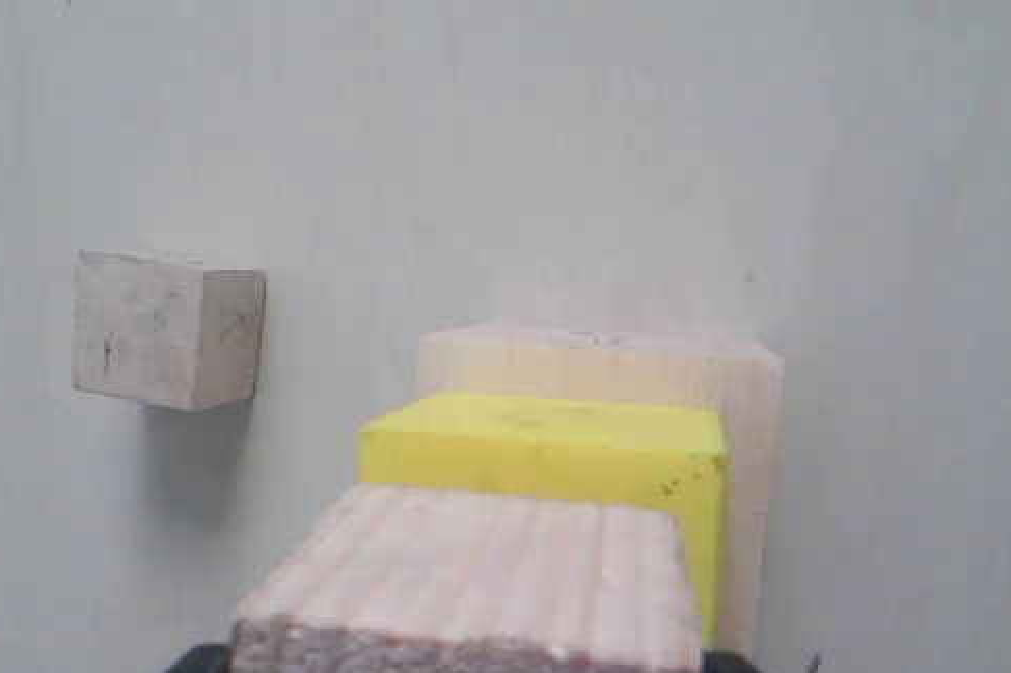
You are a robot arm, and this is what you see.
> Moving from the pale cube at (744, 393) to the yellow cube at (553, 468), does the horizontal pixel coordinate increase?
no
> Which of the pale cube at (744, 393) or the yellow cube at (553, 468) could be slid left, as the camera sees it, without getting any closer to the other?
the yellow cube
> Would turning the camera to the right make the smallest cube at (171, 329) drift toward the edge of the frame?
yes
> After applying np.flipud to the image, which would appear lower, the smallest cube at (171, 329) or the yellow cube at (553, 468)?
the smallest cube
